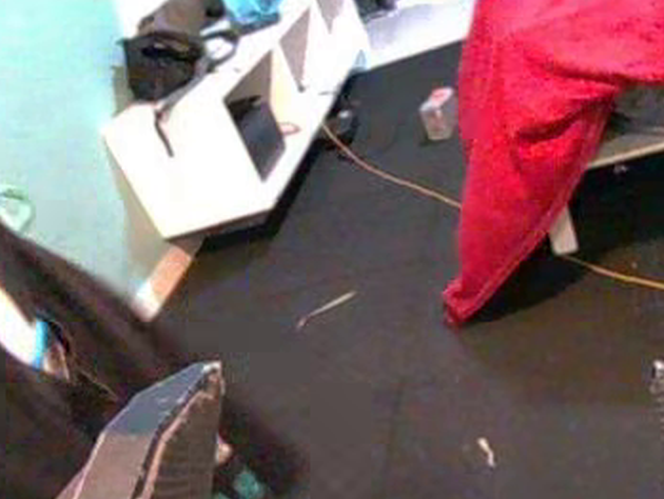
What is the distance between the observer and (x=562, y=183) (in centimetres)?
120.1

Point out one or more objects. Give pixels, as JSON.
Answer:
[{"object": "garment", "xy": [8, 408]}]

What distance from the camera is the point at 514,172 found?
3.922ft

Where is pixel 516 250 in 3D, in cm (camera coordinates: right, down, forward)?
(30.9, 0.2, 128.1)

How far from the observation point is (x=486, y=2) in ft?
4.931

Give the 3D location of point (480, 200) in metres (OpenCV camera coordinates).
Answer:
(0.244, -0.080, 1.264)

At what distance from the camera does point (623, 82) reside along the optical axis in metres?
1.113

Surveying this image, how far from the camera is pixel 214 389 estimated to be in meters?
0.111

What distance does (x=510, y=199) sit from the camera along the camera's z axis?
1.221 meters

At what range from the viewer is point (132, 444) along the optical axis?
91 millimetres

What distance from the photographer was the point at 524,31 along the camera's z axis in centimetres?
120.8
